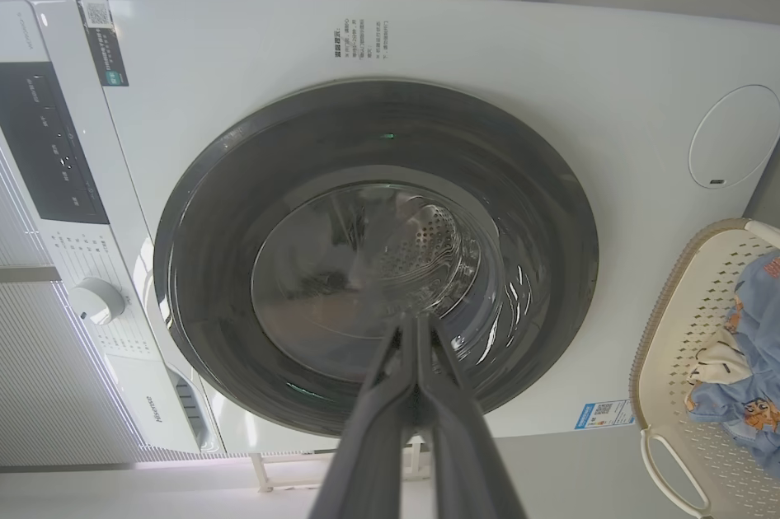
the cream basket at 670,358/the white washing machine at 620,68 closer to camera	The white washing machine.
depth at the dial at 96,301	45.6 cm.
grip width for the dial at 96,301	5.3 cm.
